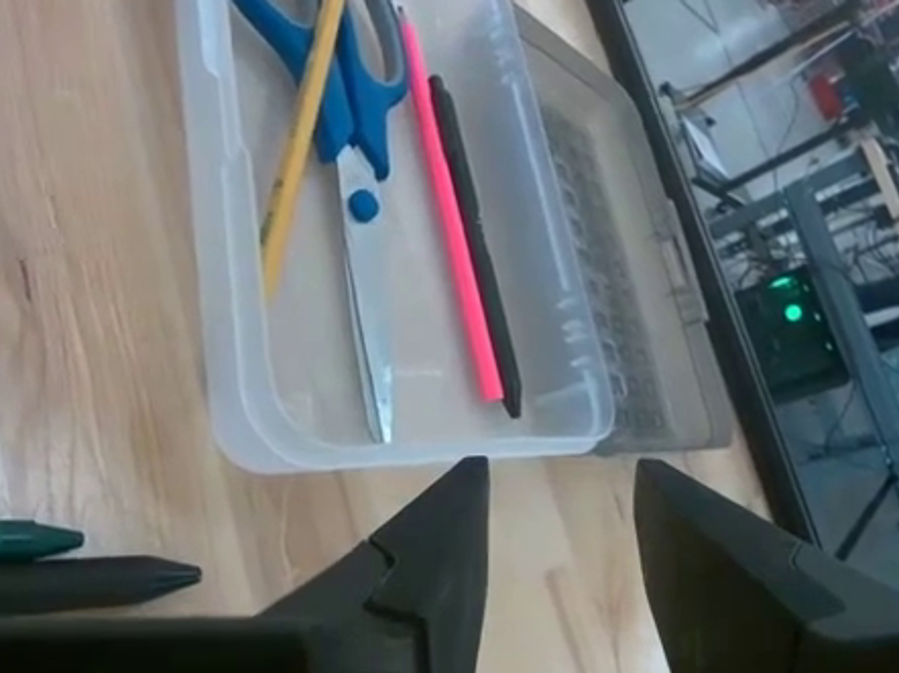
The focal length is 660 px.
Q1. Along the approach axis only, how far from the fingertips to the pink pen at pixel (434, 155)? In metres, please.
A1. 0.170 metres

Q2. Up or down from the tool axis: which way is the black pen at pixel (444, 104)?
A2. up

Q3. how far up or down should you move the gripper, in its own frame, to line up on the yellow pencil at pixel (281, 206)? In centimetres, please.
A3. up: 3.4 centimetres

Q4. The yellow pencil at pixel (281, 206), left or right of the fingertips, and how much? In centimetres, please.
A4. left: 7.3 centimetres

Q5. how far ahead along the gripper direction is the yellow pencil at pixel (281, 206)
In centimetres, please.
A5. 9.4 centimetres

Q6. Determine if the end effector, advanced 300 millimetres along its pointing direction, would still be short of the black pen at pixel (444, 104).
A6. no

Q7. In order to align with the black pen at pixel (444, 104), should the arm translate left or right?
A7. left

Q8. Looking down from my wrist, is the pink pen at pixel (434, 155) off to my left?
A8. yes

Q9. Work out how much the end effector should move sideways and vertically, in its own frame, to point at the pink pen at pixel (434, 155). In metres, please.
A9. left: 0.038 metres; up: 0.044 metres

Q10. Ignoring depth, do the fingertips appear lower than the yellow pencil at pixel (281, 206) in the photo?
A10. yes

